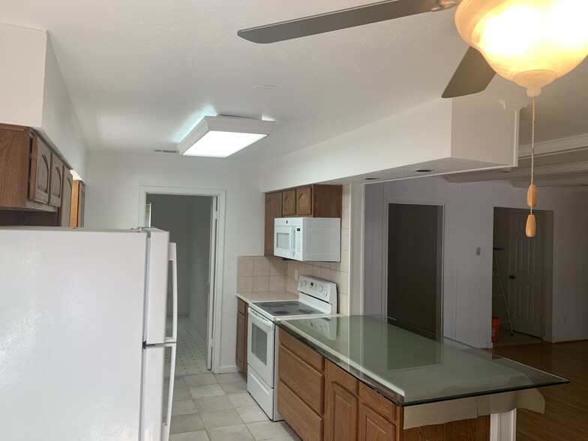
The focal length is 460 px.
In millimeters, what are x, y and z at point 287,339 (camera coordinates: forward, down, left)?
(3650, 946, 51)

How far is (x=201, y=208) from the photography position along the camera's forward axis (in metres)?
7.64

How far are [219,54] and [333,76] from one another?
0.54 metres

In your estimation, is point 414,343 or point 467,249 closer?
point 414,343

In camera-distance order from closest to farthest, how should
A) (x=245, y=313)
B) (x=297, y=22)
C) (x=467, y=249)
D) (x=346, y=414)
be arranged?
(x=297, y=22)
(x=346, y=414)
(x=245, y=313)
(x=467, y=249)

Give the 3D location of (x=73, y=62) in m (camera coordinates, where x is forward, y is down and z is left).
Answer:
(2.03, -0.70, 0.98)

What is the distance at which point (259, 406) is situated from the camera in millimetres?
4141

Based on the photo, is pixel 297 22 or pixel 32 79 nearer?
pixel 297 22

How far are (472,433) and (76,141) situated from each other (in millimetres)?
3033

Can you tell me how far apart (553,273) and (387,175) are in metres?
4.69

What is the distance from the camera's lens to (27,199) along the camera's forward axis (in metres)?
1.72

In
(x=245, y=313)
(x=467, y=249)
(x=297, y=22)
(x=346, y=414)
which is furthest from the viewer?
(x=467, y=249)

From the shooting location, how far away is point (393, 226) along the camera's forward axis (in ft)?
22.2

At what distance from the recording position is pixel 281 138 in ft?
11.9

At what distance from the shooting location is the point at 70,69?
6.94 feet

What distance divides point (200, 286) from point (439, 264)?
369 cm

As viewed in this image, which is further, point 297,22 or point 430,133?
point 430,133

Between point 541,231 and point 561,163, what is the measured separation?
2571 mm

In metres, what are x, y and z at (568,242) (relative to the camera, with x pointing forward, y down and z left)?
(6.65, 0.32, -3.99)

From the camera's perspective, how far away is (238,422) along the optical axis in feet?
12.5

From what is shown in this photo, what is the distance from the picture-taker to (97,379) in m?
1.59

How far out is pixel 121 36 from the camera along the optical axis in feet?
5.66

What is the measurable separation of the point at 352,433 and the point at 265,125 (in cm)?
194
